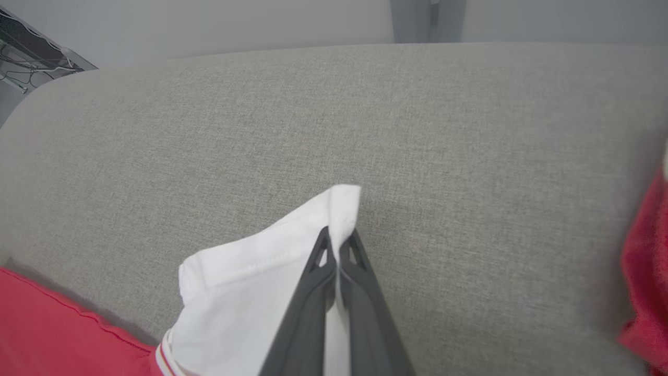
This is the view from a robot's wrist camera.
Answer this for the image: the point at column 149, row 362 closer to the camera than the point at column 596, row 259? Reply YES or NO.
NO

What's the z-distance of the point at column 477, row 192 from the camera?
13.9 centimetres

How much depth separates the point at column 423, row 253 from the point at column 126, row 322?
3.5 centimetres

